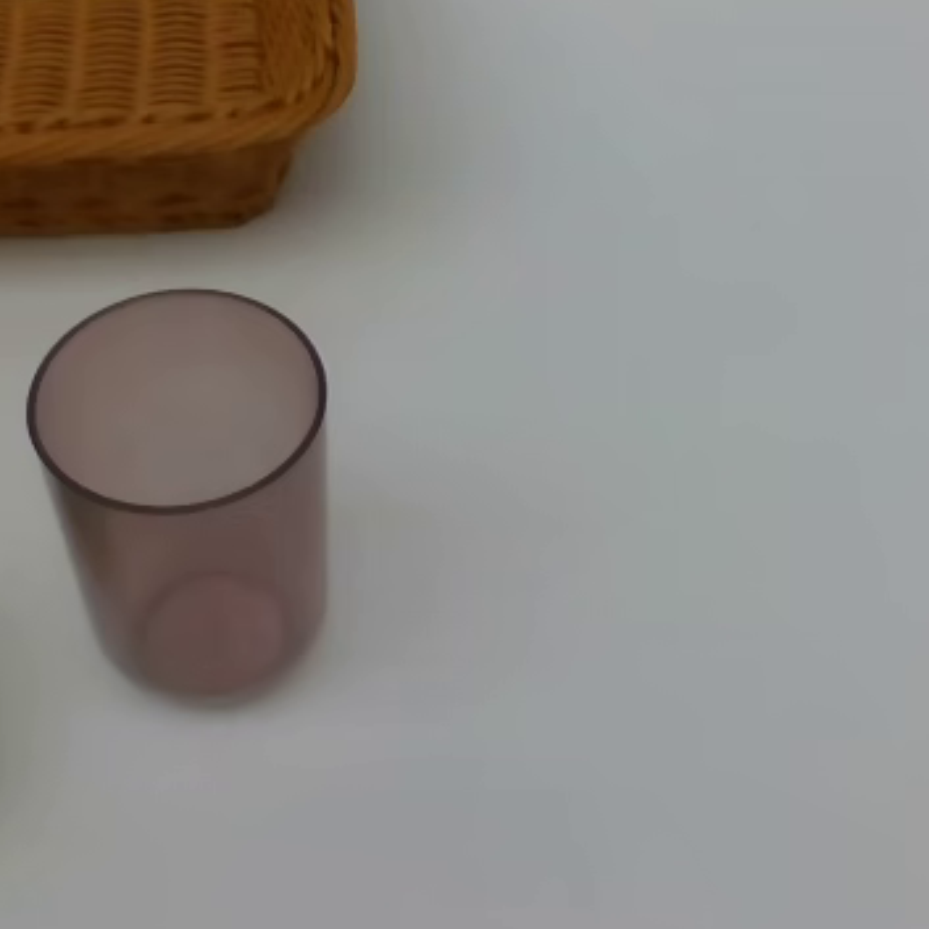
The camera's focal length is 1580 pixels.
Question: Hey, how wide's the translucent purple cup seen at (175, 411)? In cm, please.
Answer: 6.7 centimetres

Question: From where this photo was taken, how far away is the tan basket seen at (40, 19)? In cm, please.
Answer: 64.7 centimetres

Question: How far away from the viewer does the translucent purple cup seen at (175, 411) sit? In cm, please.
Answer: 40.8 centimetres

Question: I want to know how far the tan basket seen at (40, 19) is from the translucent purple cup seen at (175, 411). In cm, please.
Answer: 29.8 centimetres

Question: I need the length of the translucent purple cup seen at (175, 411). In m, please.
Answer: 0.106 metres

